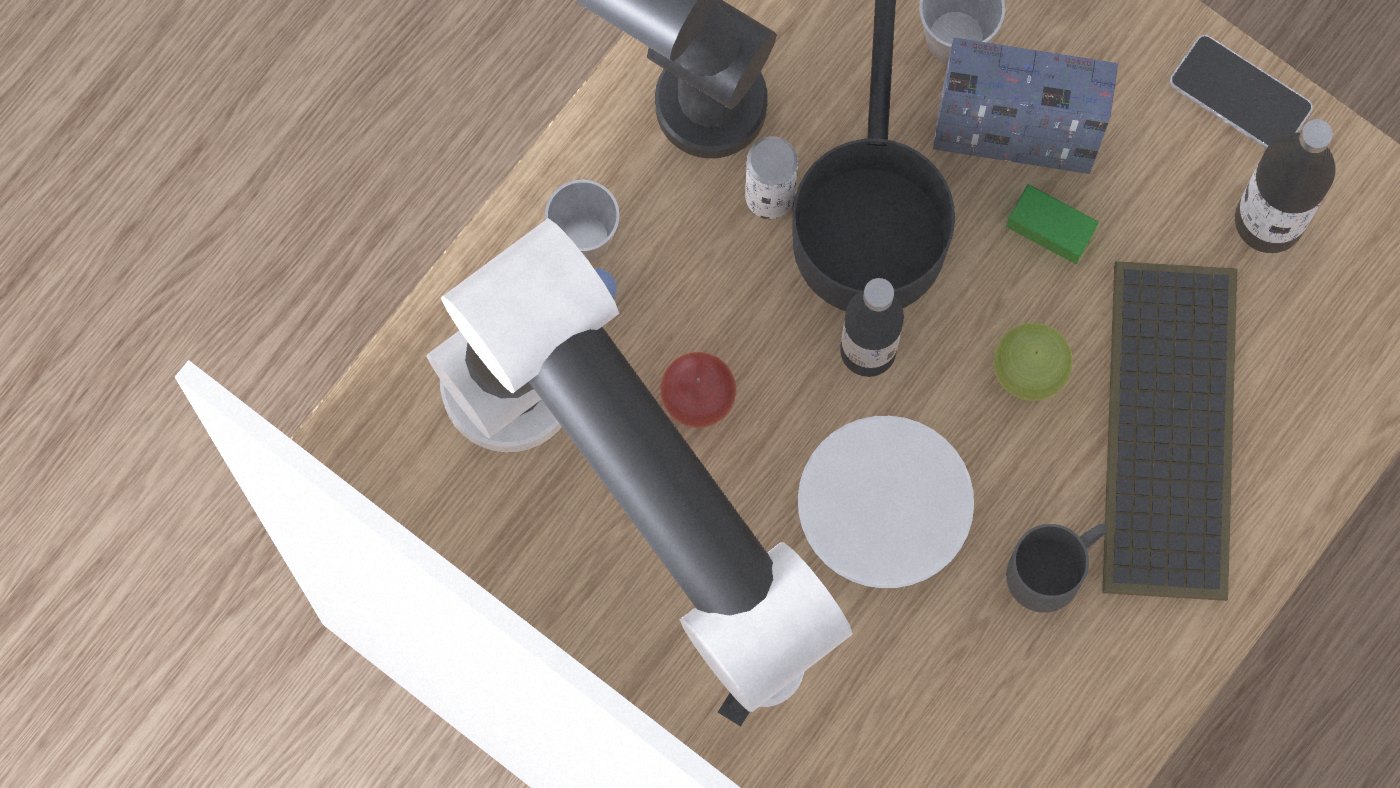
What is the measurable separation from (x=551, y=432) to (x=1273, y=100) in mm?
859

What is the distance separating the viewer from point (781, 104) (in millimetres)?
3854

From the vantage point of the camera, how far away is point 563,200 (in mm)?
3766

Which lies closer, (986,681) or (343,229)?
(986,681)

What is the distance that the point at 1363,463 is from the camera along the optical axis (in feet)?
12.34

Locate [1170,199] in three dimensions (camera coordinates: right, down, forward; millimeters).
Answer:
(505, -209, 3829)

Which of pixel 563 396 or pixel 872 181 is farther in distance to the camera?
pixel 872 181

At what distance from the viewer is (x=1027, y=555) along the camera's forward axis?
12.251 ft

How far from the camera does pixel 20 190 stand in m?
4.73

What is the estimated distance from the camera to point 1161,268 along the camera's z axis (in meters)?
3.80

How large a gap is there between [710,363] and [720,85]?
0.30m

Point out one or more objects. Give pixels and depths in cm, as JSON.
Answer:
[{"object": "bottle", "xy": [1286, 189], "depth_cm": 362.3}, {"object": "pot", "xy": [873, 203], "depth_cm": 382.4}]

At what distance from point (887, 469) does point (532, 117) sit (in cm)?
117.3

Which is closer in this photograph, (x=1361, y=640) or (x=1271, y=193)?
(x=1271, y=193)

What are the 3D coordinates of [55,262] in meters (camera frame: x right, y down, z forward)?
(-0.851, -0.174, 4.707)

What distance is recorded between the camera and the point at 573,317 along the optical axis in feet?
10.41

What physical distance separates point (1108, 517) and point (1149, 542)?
0.164 ft

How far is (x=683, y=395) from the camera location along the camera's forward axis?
3707mm
